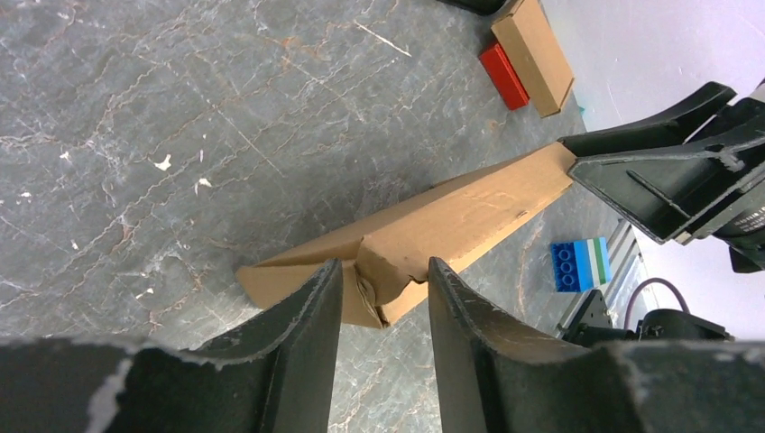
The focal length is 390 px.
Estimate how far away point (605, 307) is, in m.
0.572
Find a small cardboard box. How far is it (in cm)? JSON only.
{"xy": [455, 220], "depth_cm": 18.1}
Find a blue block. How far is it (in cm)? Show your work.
Position in the image: (580, 256)
Edges: (578, 241), (585, 291)
Span in the image = sqrt((585 - 578)**2 + (291 - 241)**2) = 50 px
True span ~ 6.3 cm
Depth = focal length * true span / span in the image = 390 * 6.3 / 50 = 49.1 cm
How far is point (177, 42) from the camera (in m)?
0.248
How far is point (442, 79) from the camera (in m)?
0.414
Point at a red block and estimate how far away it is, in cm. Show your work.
Position in the image: (498, 67)
Edges: (488, 48), (521, 106)
Span in the image = sqrt((521 - 488)**2 + (106 - 48)**2) = 67 px
True span ~ 8.1 cm
Depth = focal length * true span / span in the image = 390 * 8.1 / 67 = 47.1 cm
